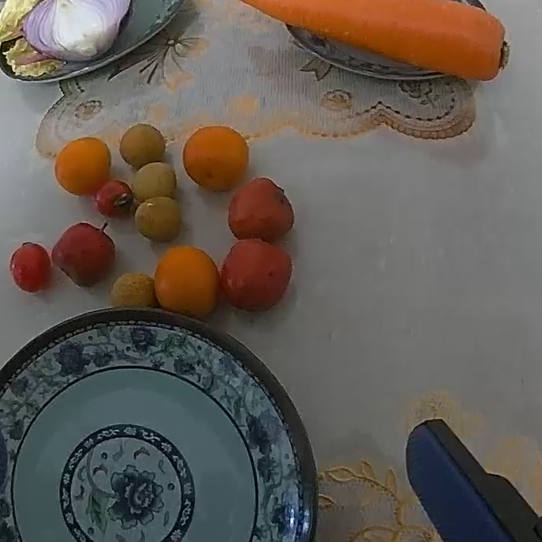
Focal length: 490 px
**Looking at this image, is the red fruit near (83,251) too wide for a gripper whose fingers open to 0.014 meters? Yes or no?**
yes

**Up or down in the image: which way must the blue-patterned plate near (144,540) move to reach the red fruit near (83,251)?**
up

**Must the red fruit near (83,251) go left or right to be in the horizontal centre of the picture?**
right

